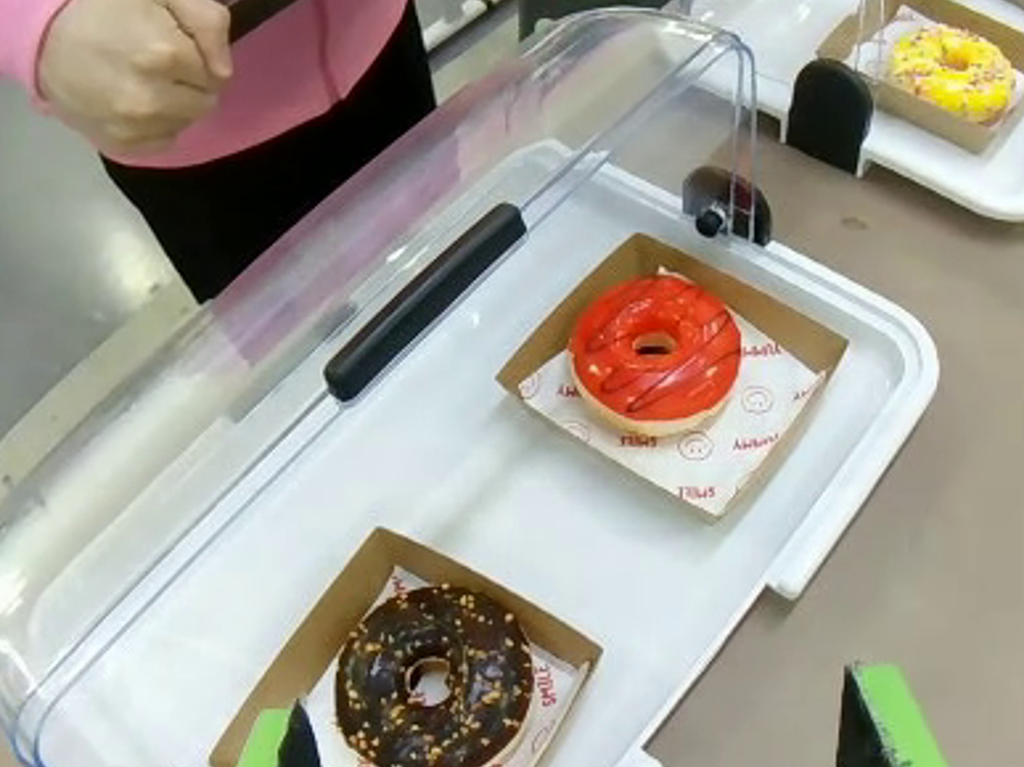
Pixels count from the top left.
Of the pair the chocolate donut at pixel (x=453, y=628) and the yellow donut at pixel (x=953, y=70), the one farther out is the yellow donut.
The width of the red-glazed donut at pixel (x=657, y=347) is 3.5 inches.
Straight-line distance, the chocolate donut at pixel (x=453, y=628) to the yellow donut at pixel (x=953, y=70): 20.0 inches.
